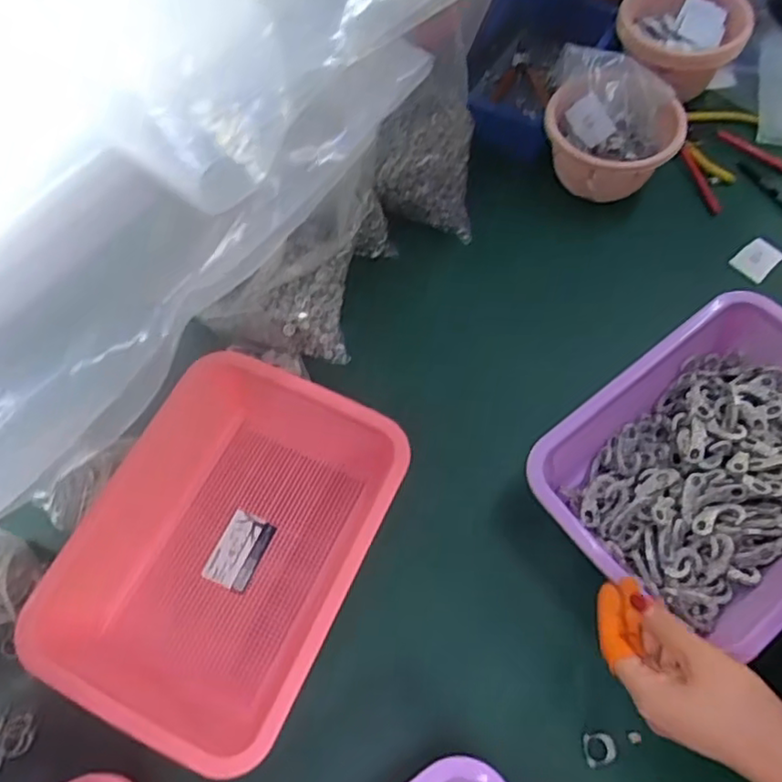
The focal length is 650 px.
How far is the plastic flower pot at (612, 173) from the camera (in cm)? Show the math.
Edge pixels: (544, 129), (687, 129)
Physical size ≈ 16.9 cm
Apparent size = 687 - 544 = 143 px
Distance = focal length · physical size / apparent size = 650 · 16.9 / 143 = 76.8 cm
